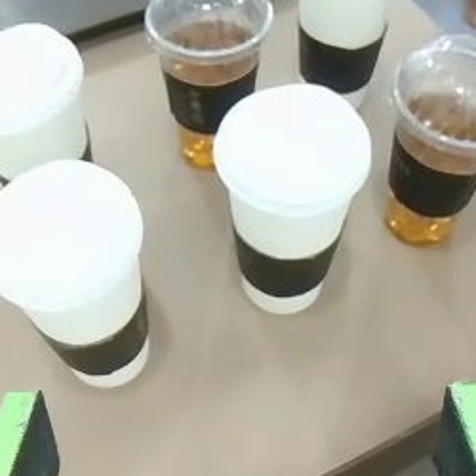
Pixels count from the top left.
The white cup is approximately 7.0 centimeters in width.
The image puts the white cup at a depth of 36.8 centimeters.
